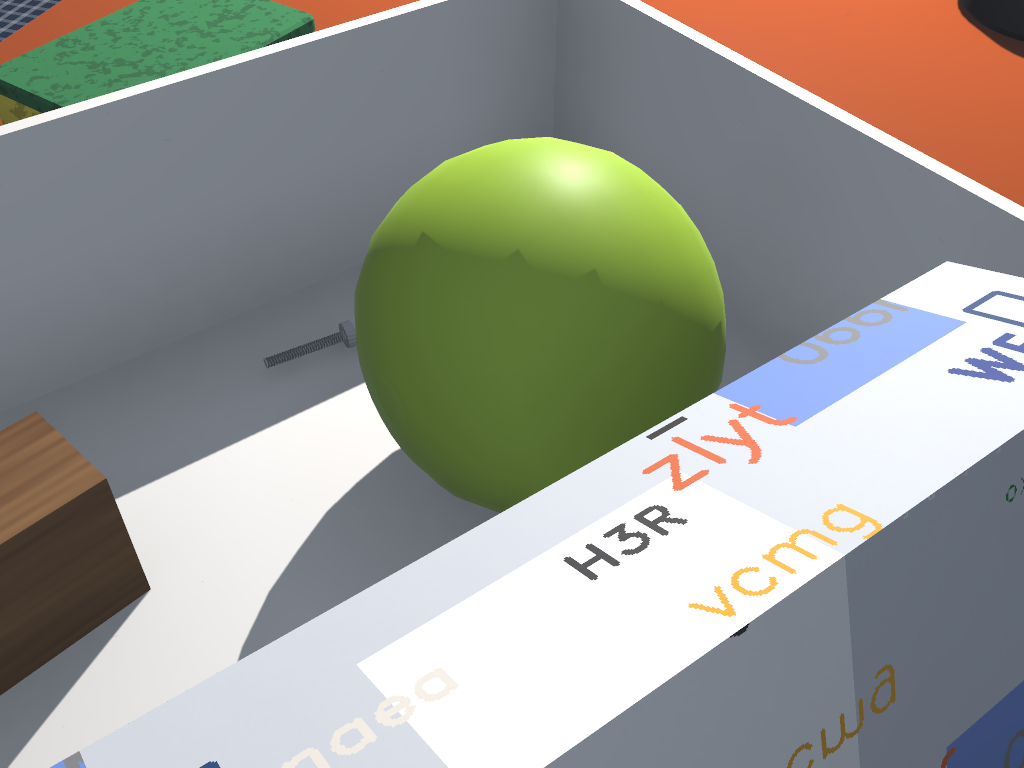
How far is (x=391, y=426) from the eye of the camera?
0.734ft

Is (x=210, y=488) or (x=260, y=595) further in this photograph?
(x=210, y=488)

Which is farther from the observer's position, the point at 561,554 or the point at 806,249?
the point at 806,249

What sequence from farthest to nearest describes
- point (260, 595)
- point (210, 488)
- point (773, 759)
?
point (210, 488)
point (260, 595)
point (773, 759)

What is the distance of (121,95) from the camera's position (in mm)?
242

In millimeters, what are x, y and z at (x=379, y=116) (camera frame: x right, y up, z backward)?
(-36, 73, -287)

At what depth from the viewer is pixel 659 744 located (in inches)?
4.51

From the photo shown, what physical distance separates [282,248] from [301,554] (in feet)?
0.31

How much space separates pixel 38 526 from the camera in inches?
7.81

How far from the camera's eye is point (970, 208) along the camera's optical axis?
0.712 feet

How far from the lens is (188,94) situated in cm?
25.0

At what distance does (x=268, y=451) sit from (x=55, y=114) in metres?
0.09

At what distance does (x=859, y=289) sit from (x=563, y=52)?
11.6cm

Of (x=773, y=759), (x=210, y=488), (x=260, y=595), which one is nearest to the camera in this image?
(x=773, y=759)

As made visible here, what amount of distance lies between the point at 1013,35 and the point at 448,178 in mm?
320

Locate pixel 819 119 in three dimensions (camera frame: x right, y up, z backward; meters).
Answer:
(0.070, 0.060, -0.240)

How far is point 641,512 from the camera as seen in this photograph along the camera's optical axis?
0.14m

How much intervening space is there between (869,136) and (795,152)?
2.3 cm

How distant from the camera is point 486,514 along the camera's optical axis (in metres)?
0.25

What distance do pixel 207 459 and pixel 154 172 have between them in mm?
71

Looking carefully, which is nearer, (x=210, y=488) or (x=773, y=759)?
(x=773, y=759)

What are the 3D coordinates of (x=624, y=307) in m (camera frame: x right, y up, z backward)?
(0.021, 0.014, -0.193)

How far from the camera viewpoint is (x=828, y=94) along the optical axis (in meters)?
0.39
